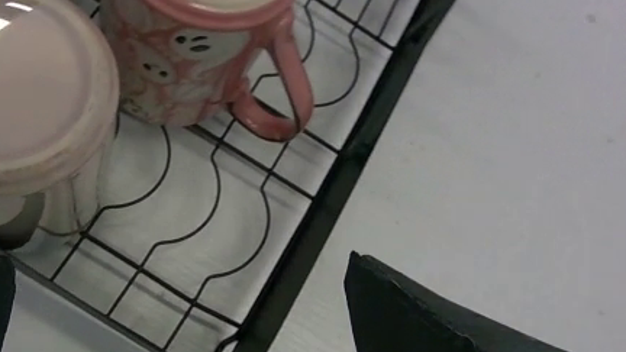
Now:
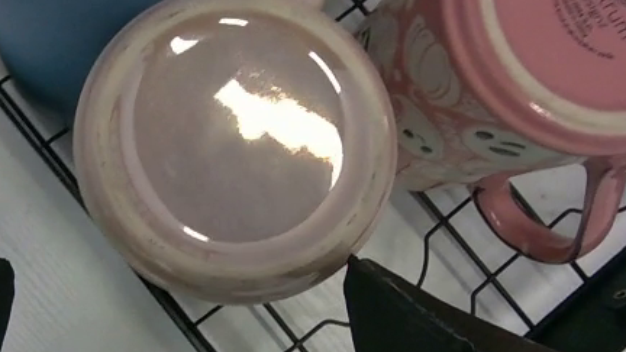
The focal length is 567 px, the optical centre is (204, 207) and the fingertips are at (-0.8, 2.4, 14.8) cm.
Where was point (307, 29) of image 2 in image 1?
out of view
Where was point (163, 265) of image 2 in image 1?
out of view
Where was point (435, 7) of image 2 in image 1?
out of view
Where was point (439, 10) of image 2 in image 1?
out of view
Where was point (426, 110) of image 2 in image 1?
[144, 40]
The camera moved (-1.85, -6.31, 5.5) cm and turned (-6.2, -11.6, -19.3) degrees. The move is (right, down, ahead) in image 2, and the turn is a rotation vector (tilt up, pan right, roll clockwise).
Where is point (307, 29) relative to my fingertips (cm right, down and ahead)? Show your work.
In image 1: out of view, so can't triangulate
Estimated depth ≈ 14.1 cm
Right of the camera = (x − centre x) × depth / focal length = (307 − 204) × 14.1 / 567 = 2.6 cm
Down from the camera = (y − centre y) × depth / focal length = (29 − 207) × 14.1 / 567 = -4.4 cm
Offset = (right, down, depth) − fingertips = (2.6, -4.4, 14.1) − (-0.8, 2.4, 14.8) = (3.4, -6.8, -0.7) cm
Is that point where the fingertips would close? no
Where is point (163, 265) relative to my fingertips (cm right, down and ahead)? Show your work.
In image 1: out of view, so can't triangulate
Estimated depth ≈ 13.6 cm
Right of the camera = (x − centre x) × depth / focal length = (163 − 204) × 13.6 / 567 = -1.0 cm
Down from the camera = (y − centre y) × depth / focal length = (265 − 207) × 13.6 / 567 = 1.4 cm
Offset = (right, down, depth) − fingertips = (-1.0, 1.4, 13.6) − (-0.8, 2.4, 14.8) = (-0.2, -1.0, -1.2) cm
Is that point where the fingertips would close? maybe
